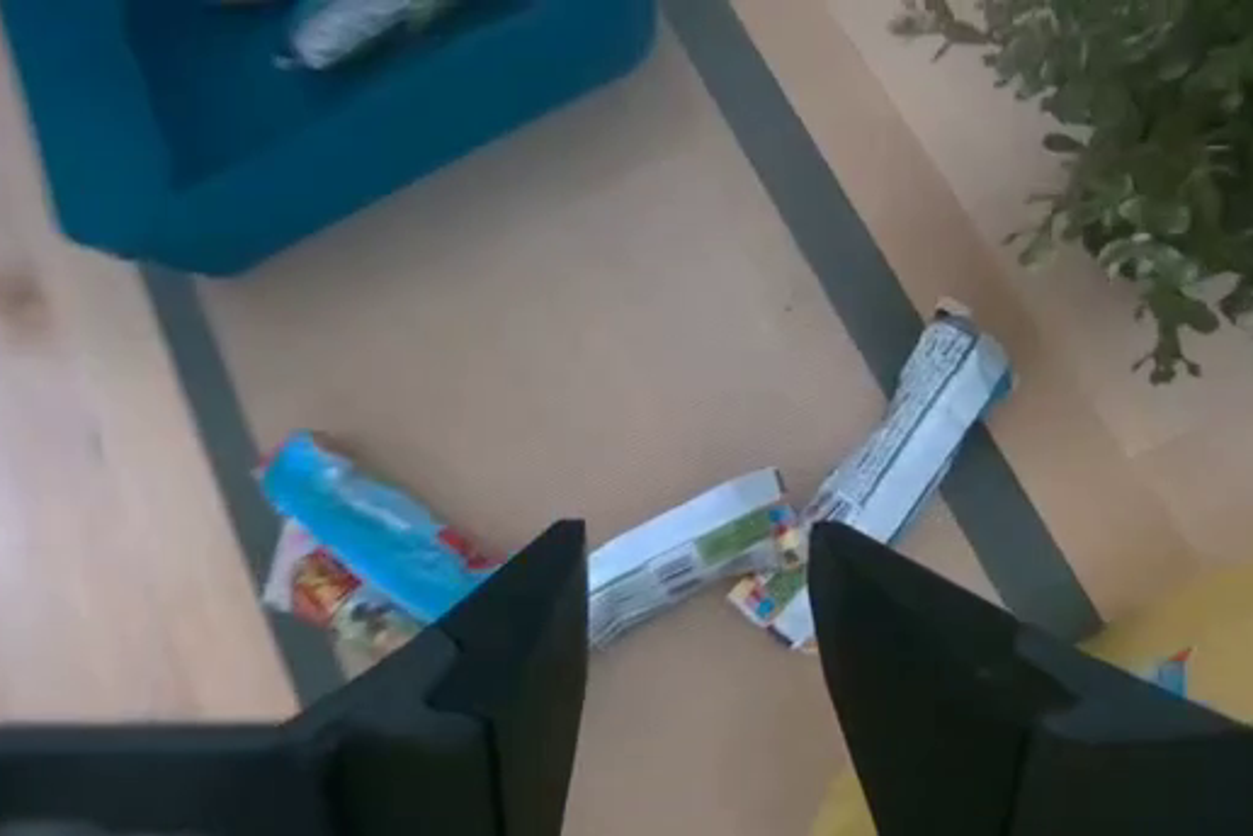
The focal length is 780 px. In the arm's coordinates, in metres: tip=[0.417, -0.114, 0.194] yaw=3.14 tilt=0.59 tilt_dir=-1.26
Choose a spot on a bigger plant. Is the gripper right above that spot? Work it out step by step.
Bigger plant: pixel (1220, 100)
Where the gripper would land: (755, 579)
Gap right in the picture: about 0.097 m
Gap up in the picture: about 0.087 m
Picture right, in the arm's axes = (cos(yaw), sin(yaw)) = (cos(3.14), sin(3.14)) = (-1.000, 0.002)
Picture up, in the arm's axes = (-sin(yaw), cos(yaw)) = (-0.002, -1.000)
Move = gap right * picture right + gap up * picture up = 0.097 * (-1.000, 0.002) + 0.087 * (-0.002, -1.000) = (-0.097, -0.087) m
New position = tip + move = (0.417, -0.114) + (-0.097, -0.087) = (0.320, -0.201) m
Length of the move = sqrt((-0.097)^2 + (-0.087)^2) = 0.130 m
Lined up (within 0.02 m)? 0.130 >= 0.02, so no
